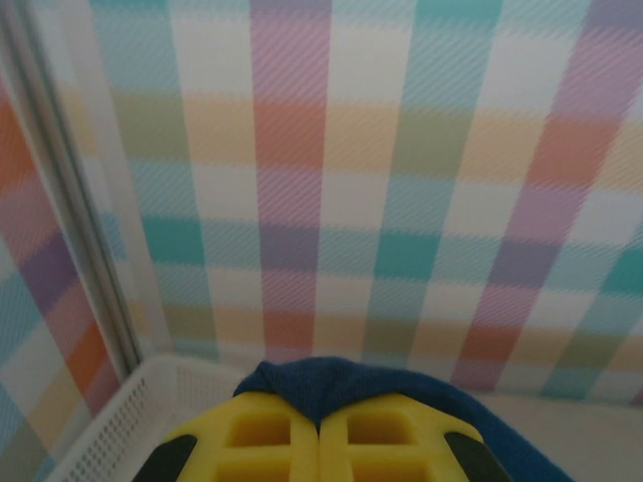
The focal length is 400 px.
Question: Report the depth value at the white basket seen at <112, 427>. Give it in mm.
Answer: 576 mm

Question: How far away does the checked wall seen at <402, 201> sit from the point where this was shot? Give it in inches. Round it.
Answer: 21 in

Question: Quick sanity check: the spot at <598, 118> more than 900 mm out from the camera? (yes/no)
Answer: No

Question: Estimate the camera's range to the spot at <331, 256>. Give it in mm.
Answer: 593 mm

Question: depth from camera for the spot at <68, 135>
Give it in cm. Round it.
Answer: 50 cm

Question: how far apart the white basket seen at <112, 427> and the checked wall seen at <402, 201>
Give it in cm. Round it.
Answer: 53 cm

